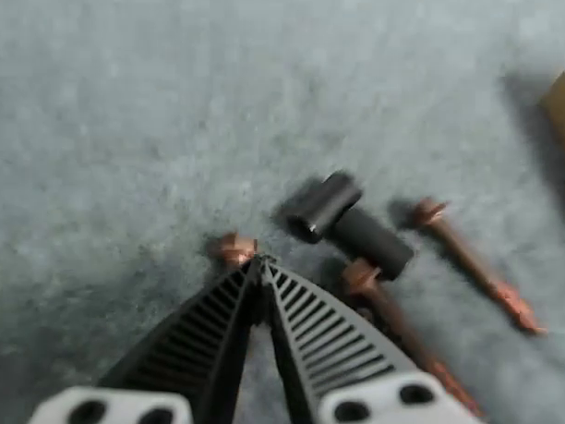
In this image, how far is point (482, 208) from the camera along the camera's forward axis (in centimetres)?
22.9

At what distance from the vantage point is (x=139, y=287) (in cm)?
17.3

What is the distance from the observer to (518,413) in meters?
0.173

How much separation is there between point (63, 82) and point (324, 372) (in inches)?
8.64

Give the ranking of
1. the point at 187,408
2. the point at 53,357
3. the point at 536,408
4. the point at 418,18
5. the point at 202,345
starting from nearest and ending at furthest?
the point at 187,408 → the point at 202,345 → the point at 53,357 → the point at 536,408 → the point at 418,18

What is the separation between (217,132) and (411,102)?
129 millimetres

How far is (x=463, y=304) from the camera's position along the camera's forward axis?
0.195 metres

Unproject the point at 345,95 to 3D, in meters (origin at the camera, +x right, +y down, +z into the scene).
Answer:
(0.040, -0.073, 0.262)

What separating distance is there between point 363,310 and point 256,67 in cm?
16.5

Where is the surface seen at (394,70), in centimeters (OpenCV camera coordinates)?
(7.7, -9.6, 28.5)

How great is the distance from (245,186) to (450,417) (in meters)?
0.157

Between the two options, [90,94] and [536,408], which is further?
[90,94]

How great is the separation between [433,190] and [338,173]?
59 millimetres

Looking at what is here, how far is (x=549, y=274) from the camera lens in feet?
0.696

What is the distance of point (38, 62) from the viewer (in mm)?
234

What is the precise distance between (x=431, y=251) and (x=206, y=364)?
0.151m

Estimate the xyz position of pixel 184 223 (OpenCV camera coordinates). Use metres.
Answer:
(-0.046, 0.005, 0.193)

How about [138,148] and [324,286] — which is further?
[138,148]

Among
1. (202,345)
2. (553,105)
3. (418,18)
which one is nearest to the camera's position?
(202,345)

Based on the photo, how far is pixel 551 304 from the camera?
203 millimetres

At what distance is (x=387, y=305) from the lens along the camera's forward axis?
17.5cm

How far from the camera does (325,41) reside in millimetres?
290

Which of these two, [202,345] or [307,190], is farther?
[307,190]
